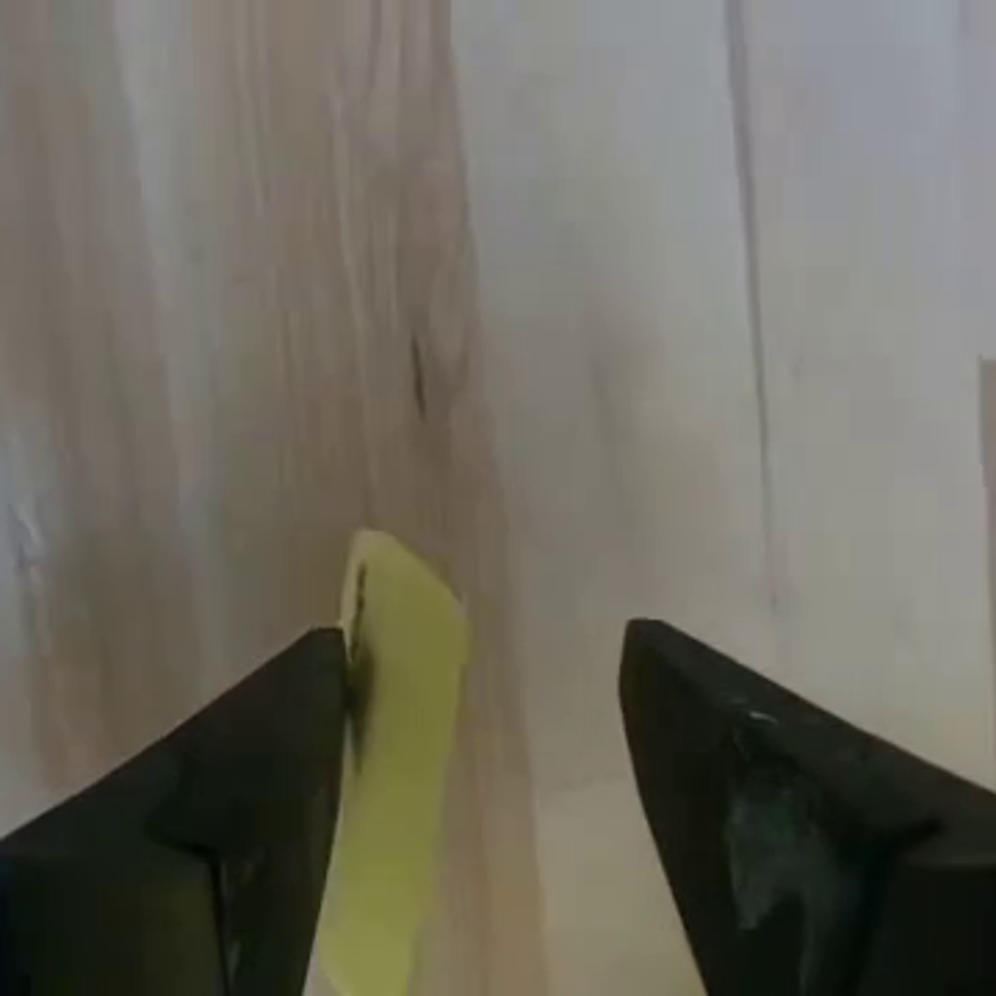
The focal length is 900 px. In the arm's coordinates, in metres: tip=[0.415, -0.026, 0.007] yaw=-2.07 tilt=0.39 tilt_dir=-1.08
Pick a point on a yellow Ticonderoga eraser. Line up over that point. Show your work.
Yellow Ticonderoga eraser: at (402, 610)
Spot straight below the gripper: (457, 639)
Offset right in the image ≈ -0.010 m
Offset up in the image ≈ 0.005 m
Image right, in the arm's axes = (cos(yaw), sin(yaw)) = (cos(-2.07), sin(-2.07)) = (-0.479, -0.878)
Image up, in the arm's axes = (-sin(yaw), cos(yaw)) = (0.878, -0.479)
Move = offset right × image right + offset up × image up = -0.010 × (-0.479, -0.878) + 0.005 × (0.878, -0.479) = (0.009, 0.006) m
Goal = tip + move = (0.415, -0.026) + (0.009, 0.006) = (0.424, -0.020) m
Distance to move = √(0.009² + 0.006²) = 0.011 m
Lined up to begin with (within 0.02 m)? 0.011 < 0.02, so yes
